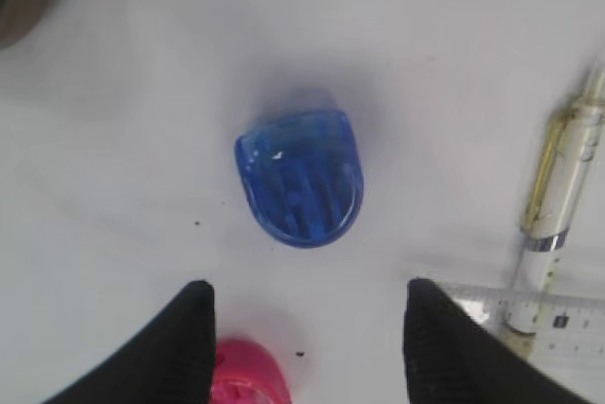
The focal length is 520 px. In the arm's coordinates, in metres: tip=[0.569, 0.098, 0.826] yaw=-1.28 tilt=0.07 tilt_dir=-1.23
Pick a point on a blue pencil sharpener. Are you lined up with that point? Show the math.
Blue pencil sharpener: pixel (299, 168)
Where the gripper would land: (299, 233)
Error right in the picture ~ -0.001 m
Error up in the picture ~ 0.021 m
Picture right, in the arm's axes = (cos(yaw), sin(yaw)) = (cos(-1.28), sin(-1.28)) = (0.287, -0.958)
Picture up, in the arm's axes = (-sin(yaw), cos(yaw)) = (0.958, 0.287)
Move = error right * picture right + error up * picture up = -0.001 * (0.287, -0.958) + 0.021 * (0.958, 0.287) = (0.020, 0.007) m
Goal = tip + move = (0.569, 0.098) + (0.020, 0.007) = (0.589, 0.105) m
Length of the move = sqrt(0.020**2 + 0.007**2) = 0.021 m
Lined up (within 0.02 m)? 0.021 >= 0.02, so no
